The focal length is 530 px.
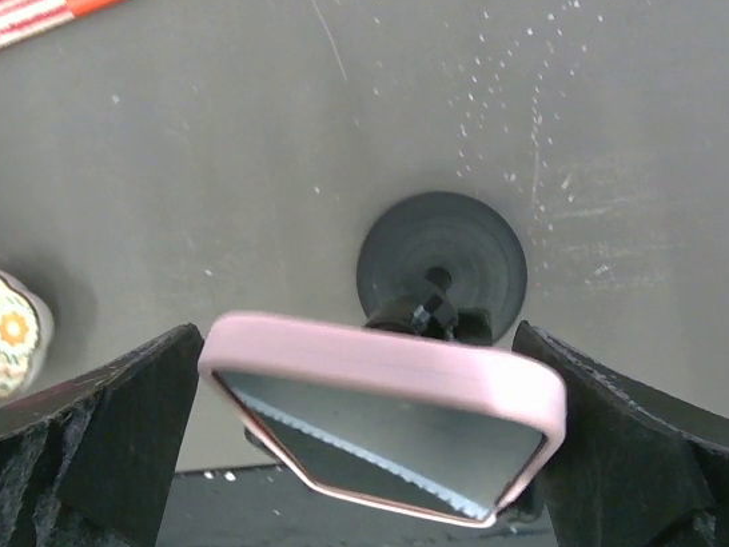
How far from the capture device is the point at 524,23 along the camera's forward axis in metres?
0.336

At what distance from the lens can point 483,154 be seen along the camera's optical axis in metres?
0.346

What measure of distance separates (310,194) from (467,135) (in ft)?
0.377

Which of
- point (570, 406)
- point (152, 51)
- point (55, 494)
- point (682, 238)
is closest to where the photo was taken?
point (55, 494)

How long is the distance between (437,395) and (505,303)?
26.0 centimetres

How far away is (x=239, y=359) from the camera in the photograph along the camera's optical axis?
10.2 centimetres

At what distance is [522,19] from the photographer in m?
0.336

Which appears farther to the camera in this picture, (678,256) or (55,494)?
(678,256)

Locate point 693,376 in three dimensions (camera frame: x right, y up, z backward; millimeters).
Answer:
(213, -67, -333)

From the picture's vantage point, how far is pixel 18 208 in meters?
0.406

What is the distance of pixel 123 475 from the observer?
0.103 meters

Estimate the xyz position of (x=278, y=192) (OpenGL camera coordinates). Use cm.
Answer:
(-6.1, 5.7, -37.1)

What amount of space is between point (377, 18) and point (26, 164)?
0.290 meters

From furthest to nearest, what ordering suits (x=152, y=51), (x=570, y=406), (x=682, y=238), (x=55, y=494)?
1. (x=152, y=51)
2. (x=682, y=238)
3. (x=570, y=406)
4. (x=55, y=494)

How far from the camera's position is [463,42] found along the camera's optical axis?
343mm

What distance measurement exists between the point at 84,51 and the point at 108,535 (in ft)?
1.299

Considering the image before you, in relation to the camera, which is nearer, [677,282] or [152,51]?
[677,282]

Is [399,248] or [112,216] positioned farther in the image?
[112,216]

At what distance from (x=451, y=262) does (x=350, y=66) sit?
0.497 ft

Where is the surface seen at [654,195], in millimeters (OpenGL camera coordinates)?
(186, 50, -330)

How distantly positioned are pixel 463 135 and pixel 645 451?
11.51 inches

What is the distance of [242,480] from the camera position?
38.9 cm

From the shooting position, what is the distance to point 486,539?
1.177 feet
